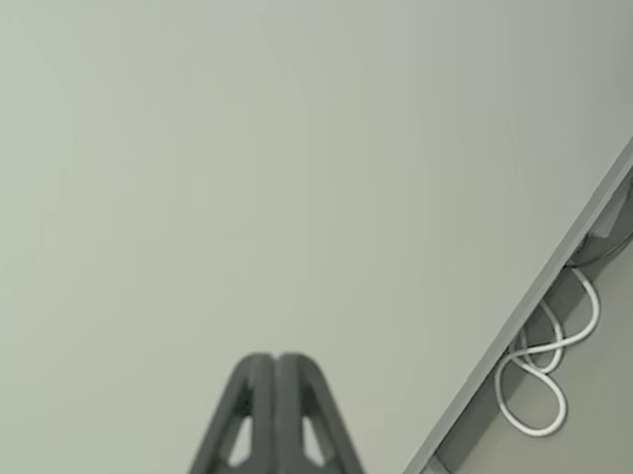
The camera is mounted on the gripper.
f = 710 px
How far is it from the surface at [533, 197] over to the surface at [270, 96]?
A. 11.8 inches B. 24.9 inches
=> A
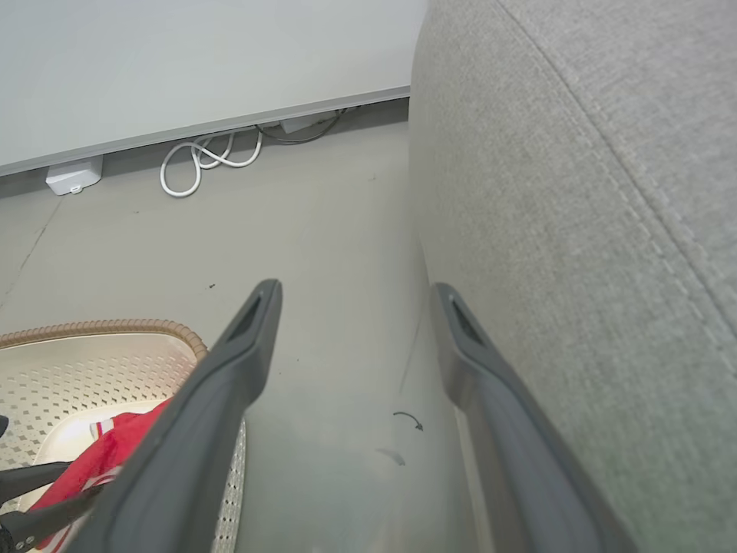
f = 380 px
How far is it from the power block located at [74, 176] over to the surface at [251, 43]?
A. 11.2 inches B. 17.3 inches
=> B
